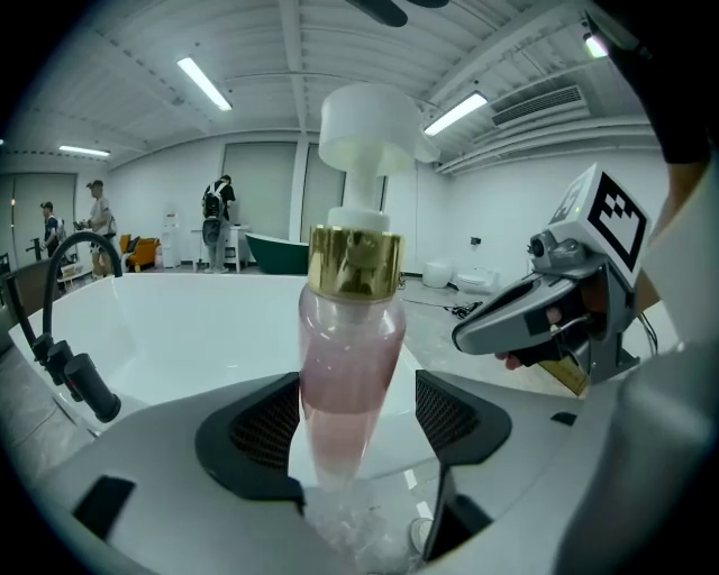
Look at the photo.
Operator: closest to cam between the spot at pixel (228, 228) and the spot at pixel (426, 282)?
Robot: the spot at pixel (228, 228)
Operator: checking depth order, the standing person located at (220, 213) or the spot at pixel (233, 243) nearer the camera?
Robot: the standing person located at (220, 213)
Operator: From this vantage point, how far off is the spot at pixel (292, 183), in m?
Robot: about 2.82 m
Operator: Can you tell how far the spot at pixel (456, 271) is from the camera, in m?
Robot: about 3.28 m
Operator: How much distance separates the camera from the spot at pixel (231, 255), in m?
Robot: about 2.57 m
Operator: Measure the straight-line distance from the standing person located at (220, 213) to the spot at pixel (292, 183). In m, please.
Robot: about 1.43 m
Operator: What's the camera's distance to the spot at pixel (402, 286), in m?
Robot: about 2.99 m
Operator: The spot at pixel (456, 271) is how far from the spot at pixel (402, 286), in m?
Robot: about 1.35 m
